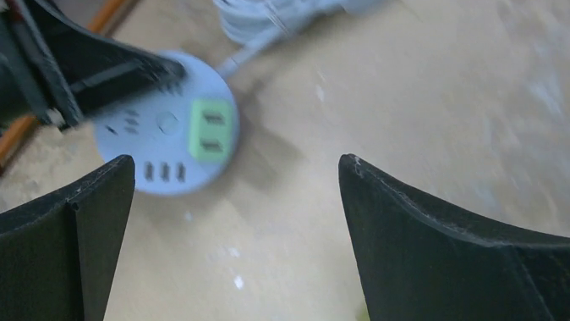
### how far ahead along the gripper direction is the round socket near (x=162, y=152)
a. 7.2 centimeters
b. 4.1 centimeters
a

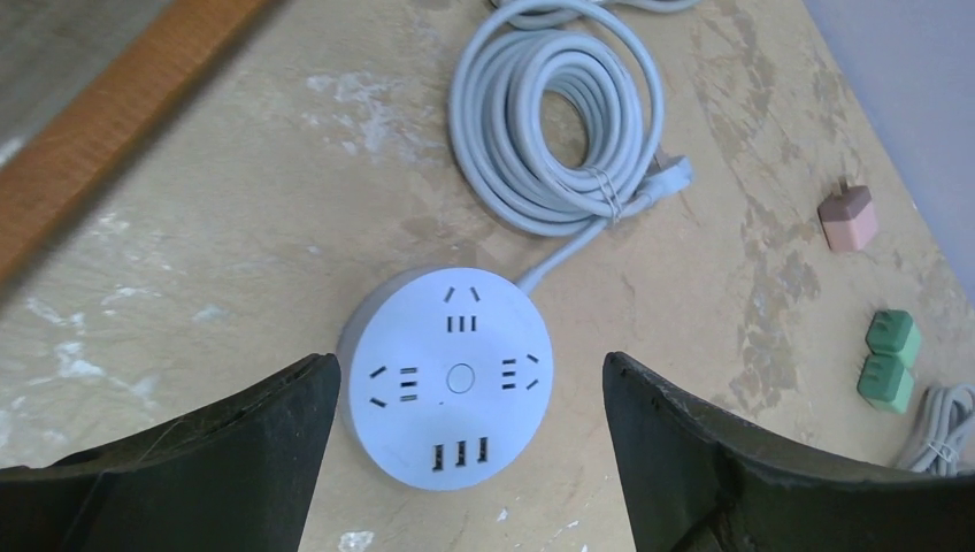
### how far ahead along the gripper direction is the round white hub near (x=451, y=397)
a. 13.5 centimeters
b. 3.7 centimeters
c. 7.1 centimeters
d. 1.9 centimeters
b

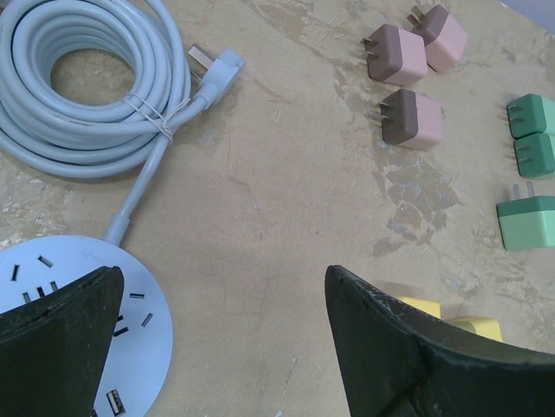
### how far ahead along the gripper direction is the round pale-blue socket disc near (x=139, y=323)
0.6 centimeters

